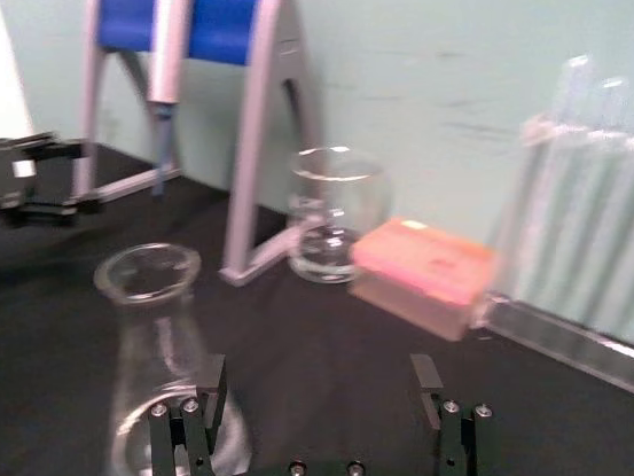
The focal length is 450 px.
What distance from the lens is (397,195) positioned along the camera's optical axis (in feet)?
1.59

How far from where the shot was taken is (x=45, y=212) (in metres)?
0.35

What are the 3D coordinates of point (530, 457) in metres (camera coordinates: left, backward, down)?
(-0.139, -0.303, 0.143)

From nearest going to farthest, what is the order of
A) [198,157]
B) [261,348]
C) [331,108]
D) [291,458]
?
1. [291,458]
2. [261,348]
3. [331,108]
4. [198,157]

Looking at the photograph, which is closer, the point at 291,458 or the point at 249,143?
the point at 291,458

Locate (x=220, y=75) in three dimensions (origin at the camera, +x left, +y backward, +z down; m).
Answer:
(0.125, -0.575, -0.212)

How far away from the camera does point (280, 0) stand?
37.0cm

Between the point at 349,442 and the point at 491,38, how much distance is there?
33.2 centimetres

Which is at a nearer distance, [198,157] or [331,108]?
[331,108]

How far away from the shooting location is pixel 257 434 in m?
0.31

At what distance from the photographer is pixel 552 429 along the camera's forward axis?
32.2cm

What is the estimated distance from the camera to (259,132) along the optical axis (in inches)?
15.86

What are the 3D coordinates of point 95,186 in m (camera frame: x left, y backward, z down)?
(0.329, -0.652, -0.077)

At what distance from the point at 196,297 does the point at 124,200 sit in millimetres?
257

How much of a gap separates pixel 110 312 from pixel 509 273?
0.37 meters

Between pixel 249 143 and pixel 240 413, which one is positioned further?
pixel 249 143

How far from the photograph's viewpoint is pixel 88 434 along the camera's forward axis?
0.976ft

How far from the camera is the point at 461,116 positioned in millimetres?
412

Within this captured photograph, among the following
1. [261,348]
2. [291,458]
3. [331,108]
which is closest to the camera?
[291,458]

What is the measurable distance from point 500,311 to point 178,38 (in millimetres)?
399

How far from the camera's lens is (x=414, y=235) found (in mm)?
446

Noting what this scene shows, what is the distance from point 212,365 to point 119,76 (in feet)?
2.28

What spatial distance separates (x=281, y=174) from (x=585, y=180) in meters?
0.33
